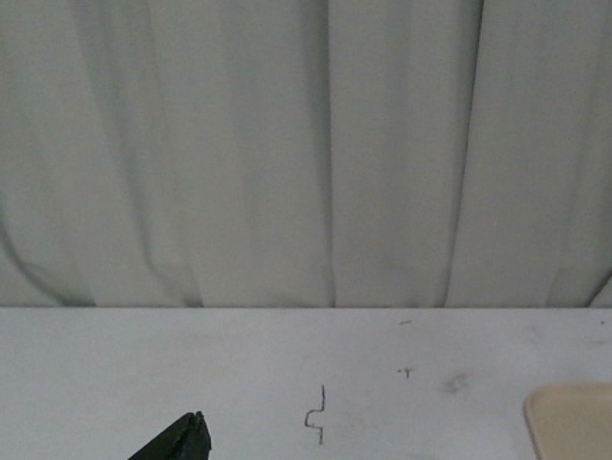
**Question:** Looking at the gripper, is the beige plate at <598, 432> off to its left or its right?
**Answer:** Right.

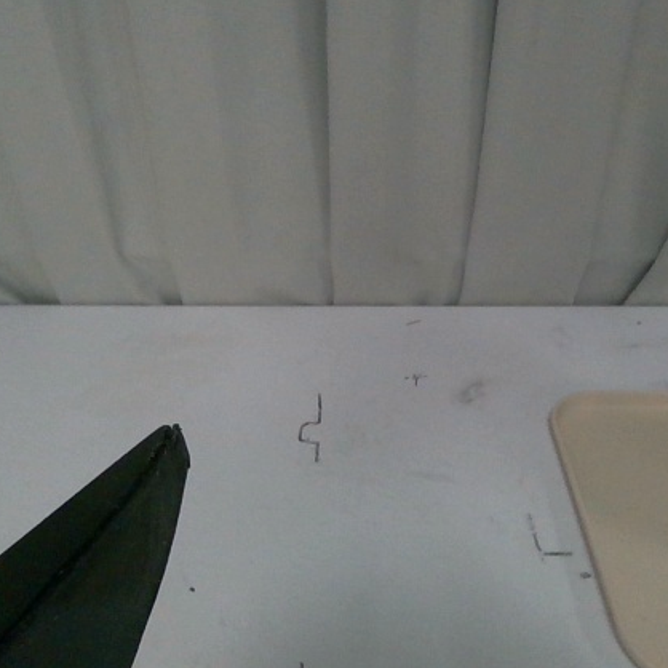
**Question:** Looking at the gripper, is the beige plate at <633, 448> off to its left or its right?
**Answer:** Right.

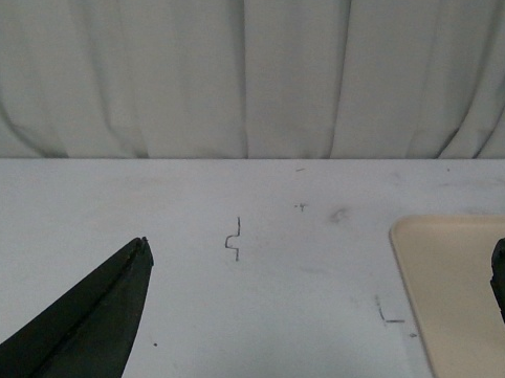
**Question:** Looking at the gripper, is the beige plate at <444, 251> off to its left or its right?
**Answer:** Right.

